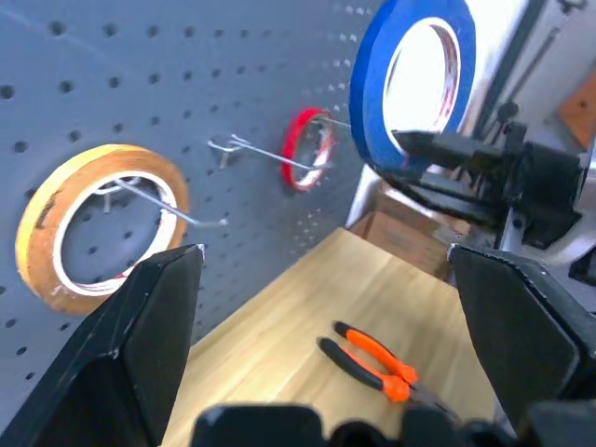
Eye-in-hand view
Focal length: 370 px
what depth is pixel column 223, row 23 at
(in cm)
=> The camera is 22.9cm from pixel column 223, row 23.
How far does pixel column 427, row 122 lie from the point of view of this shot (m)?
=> Approximately 0.255m.
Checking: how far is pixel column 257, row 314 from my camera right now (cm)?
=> Pixel column 257, row 314 sits about 42.5cm away.
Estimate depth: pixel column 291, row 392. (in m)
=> Looks like 0.356m.
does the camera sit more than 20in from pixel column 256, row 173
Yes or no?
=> No
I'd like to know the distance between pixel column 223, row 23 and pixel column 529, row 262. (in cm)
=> Around 22.4cm, point to point.
